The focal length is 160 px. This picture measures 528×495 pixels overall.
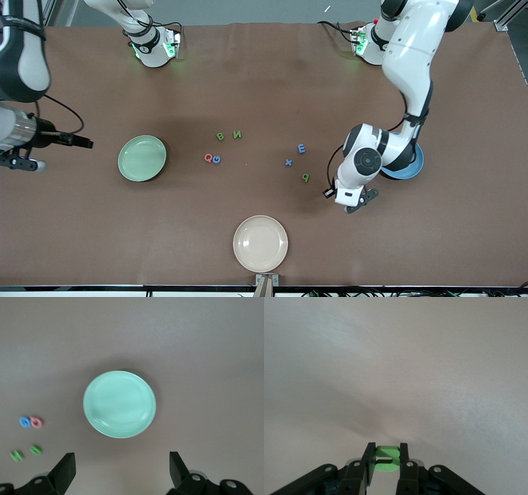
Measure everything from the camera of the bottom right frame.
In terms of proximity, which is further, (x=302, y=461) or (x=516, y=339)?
(x=302, y=461)

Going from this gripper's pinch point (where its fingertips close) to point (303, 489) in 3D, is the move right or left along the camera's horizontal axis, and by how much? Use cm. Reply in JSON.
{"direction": "left", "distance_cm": 4.4}

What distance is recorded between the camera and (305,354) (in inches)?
7.48

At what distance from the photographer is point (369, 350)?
0.190m

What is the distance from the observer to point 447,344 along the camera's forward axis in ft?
0.619

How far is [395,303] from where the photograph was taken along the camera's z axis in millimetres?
182

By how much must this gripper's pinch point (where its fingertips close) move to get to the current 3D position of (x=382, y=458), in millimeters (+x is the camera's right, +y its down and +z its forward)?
(-4, -1, -6)

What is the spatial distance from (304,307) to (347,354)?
0.072m

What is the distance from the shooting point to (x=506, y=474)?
0.214 m

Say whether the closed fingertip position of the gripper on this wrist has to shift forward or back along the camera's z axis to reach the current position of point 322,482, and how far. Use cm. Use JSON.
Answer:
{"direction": "back", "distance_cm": 6.4}

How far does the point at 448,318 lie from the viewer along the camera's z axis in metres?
0.185

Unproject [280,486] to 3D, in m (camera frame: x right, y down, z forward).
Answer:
(-0.157, 0.120, 0.215)

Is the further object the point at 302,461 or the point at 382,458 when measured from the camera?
the point at 302,461

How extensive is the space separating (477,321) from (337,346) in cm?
16.7

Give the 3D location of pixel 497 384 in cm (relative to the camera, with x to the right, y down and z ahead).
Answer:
(12.3, -1.6, 19.6)

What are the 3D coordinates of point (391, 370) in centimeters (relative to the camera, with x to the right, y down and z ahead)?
(-0.7, -3.3, 19.3)

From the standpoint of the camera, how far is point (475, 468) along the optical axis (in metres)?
0.212

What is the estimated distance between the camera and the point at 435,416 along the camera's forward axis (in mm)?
202

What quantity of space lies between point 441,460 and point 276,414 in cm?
22.1

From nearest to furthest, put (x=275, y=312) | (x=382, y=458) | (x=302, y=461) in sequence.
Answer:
(x=382, y=458) → (x=275, y=312) → (x=302, y=461)

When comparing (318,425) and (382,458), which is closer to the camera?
(382,458)

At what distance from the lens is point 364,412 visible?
0.201 m

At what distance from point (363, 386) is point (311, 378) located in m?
0.064

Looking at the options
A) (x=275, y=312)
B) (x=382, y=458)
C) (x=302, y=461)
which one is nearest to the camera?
(x=382, y=458)

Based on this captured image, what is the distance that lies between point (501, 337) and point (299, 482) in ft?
0.783

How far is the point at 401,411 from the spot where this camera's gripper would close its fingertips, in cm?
6.0

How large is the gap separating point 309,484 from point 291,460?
0.149 meters
